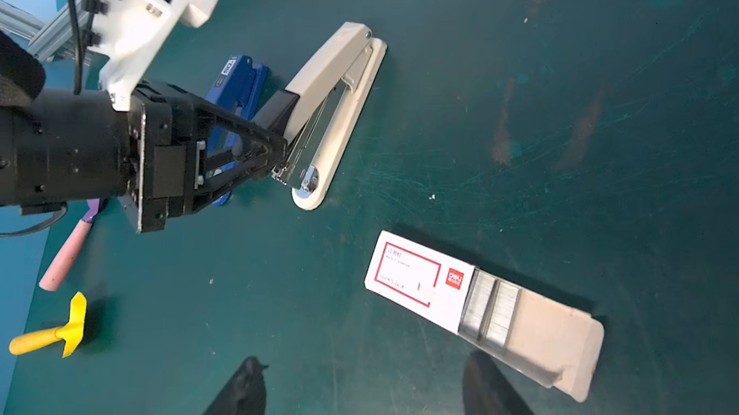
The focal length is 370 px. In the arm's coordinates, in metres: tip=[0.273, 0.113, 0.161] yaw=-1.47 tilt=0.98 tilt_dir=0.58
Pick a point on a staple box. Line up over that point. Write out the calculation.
Staple box: at (414, 278)
Where the gripper would land: (497, 338)
Offset right in the picture ≈ -0.046 m
Offset up in the picture ≈ 0.033 m
Picture right, in the arm's axes = (cos(yaw), sin(yaw)) = (cos(-1.47), sin(-1.47)) = (0.101, -0.995)
Picture up, in the arm's axes = (-sin(yaw), cos(yaw)) = (0.995, 0.101)
Move = offset right · picture right + offset up · picture up = -0.046 · (0.101, -0.995) + 0.033 · (0.995, 0.101) = (0.028, 0.049) m
Target = tip + move = (0.273, 0.113) + (0.028, 0.049) = (0.301, 0.162) m
Length of the move = √(0.028² + 0.049²) = 0.056 m
Lined up to begin with (within 0.02 m)? 0.056 ≥ 0.02, so no
